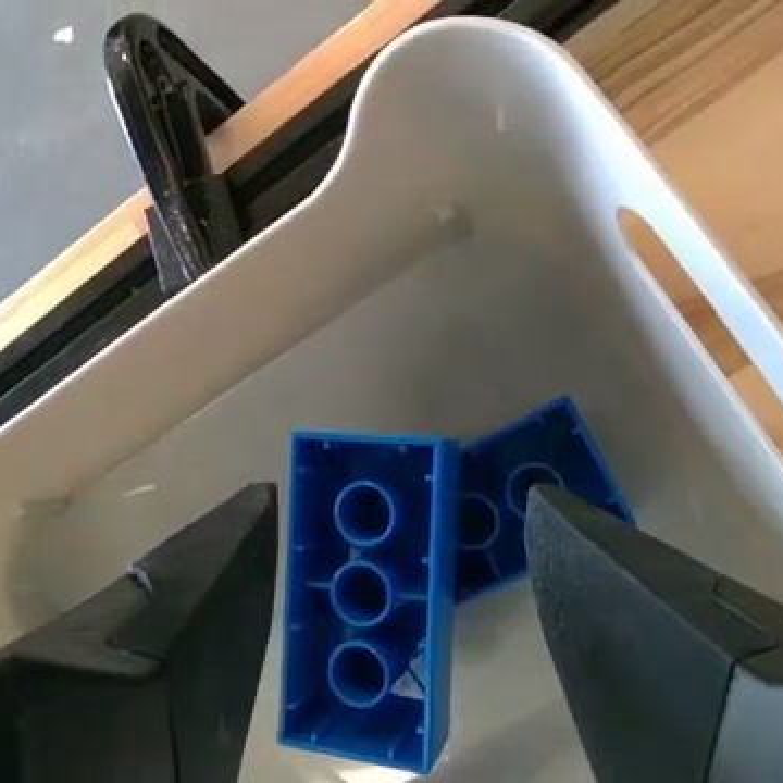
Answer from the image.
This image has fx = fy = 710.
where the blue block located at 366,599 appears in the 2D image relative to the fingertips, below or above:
below
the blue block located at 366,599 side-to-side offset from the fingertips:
left by 0.7 centimetres
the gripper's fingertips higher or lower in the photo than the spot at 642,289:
lower
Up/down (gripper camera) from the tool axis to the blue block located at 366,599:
down
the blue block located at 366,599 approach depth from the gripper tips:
2.4 centimetres
